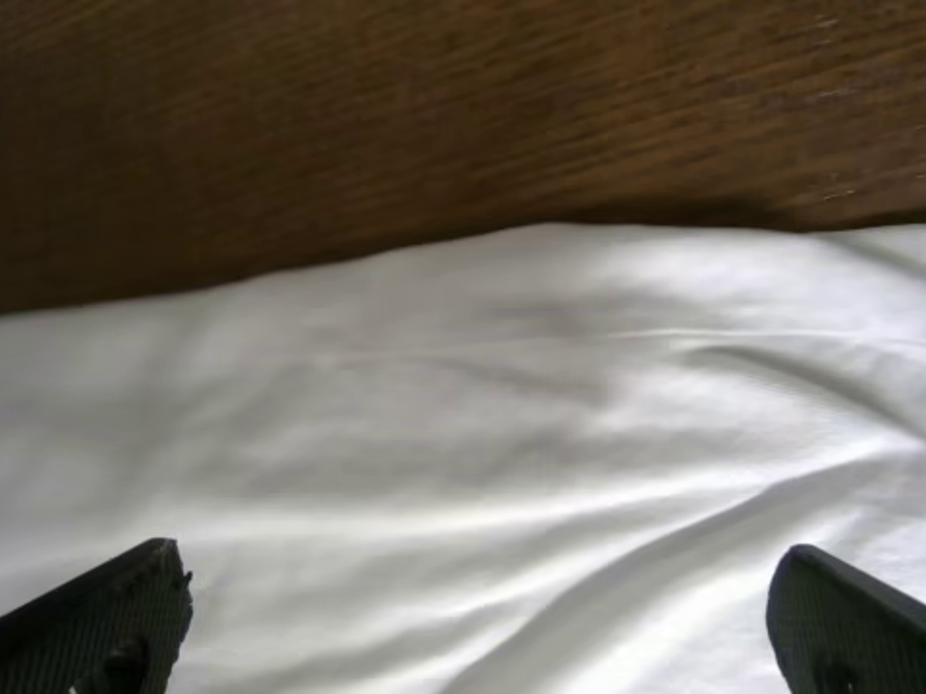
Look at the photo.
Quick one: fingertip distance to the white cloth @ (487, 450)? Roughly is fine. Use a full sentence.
The distance from the fingertips to the white cloth is 6 centimetres.
